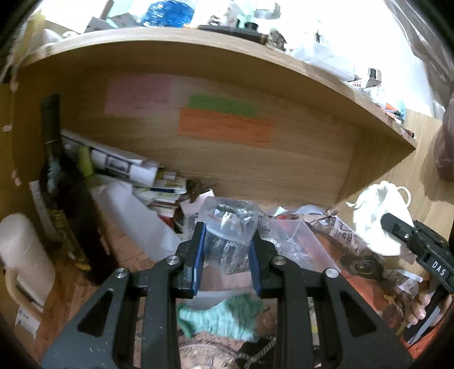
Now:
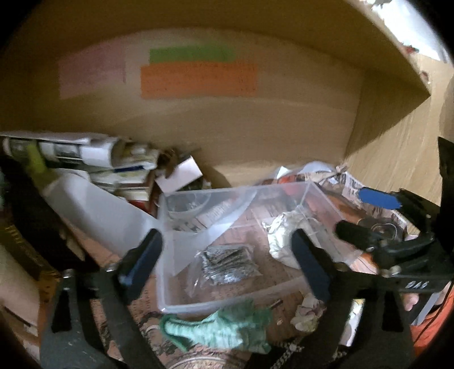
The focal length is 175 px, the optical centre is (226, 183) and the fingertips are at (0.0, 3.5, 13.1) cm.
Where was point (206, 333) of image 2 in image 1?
[212, 317]
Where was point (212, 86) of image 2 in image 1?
[236, 135]
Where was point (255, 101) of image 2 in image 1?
[268, 151]
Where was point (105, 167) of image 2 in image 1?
[145, 185]
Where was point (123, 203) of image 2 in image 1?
[153, 216]
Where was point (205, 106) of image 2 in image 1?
[228, 150]
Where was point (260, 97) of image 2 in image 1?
[272, 149]
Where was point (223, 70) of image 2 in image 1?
[247, 124]
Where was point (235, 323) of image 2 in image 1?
[236, 308]
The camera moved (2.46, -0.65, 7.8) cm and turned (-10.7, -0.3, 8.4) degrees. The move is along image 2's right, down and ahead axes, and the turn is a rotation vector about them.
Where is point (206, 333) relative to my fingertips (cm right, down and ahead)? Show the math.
Match in image 1: (212, 317)
Lens distortion: too large to triangulate
Depth: about 11.3 cm
Right of the camera: about -1.8 cm
Down from the camera: about 13.4 cm
Offset = (right, down, depth) - fingertips = (-1.8, 13.4, 11.3) - (0.0, 3.5, 13.1) = (-1.8, 9.9, -1.8) cm
If I closed now, would that point be between the fingertips? no
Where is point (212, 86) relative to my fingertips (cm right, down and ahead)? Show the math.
Match in image 1: (236, 135)
Lens distortion: too large to triangulate
Depth: about 26.9 cm
Right of the camera: about -2.5 cm
Down from the camera: about -16.8 cm
Offset = (right, down, depth) - fingertips = (-2.5, -16.8, 26.9) - (0.0, 3.5, 13.1) = (-2.5, -20.3, 13.8) cm
If I closed now, would that point be between the fingertips? no
